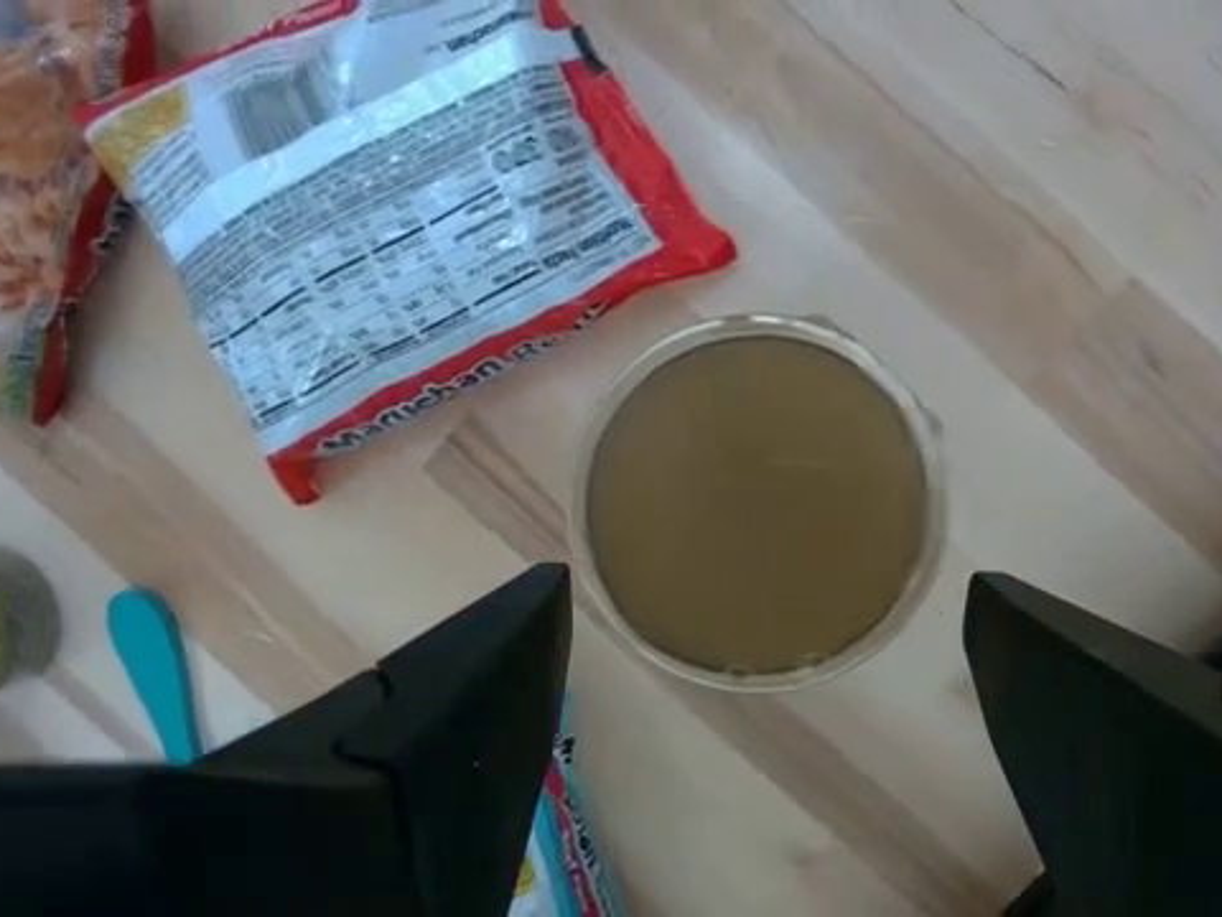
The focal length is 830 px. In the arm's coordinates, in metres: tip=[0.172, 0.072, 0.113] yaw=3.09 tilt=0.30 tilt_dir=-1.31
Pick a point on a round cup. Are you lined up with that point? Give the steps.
Round cup: at (759, 500)
Spot straight below the gripper: (775, 576)
Error right in the image ≈ -0.003 m
Error up in the image ≈ 0.011 m
Image right, in the arm's axes = (cos(yaw), sin(yaw)) = (cos(3.09), sin(3.09)) = (-0.999, 0.052)
Image up, in the arm's axes = (-sin(yaw), cos(yaw)) = (-0.052, -0.999)
Move = error right × image right + error up × image up = -0.003 × (-0.999, 0.052) + 0.011 × (-0.052, -0.999) = (0.002, -0.011) m
Target = tip + move = (0.172, 0.072) + (0.002, -0.011) = (0.174, 0.061) m
Distance to move = √(0.002² + (-0.011)²) = 0.011 m
Lined up (within 0.02 m)? 0.011 < 0.02, so yes
